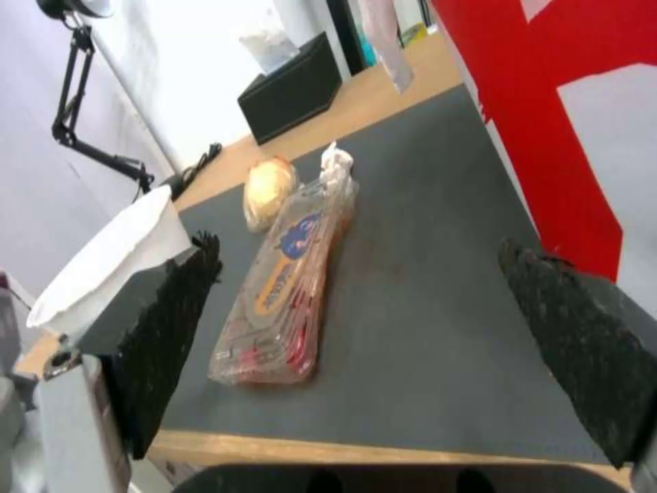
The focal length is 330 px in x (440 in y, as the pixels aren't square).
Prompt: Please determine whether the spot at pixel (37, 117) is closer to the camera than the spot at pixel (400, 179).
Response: no

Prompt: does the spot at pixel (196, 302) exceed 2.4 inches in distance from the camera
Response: yes

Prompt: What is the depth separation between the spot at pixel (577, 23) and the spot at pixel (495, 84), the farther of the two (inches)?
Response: Looks like 2.0 inches.

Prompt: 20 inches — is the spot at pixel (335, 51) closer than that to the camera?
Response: no

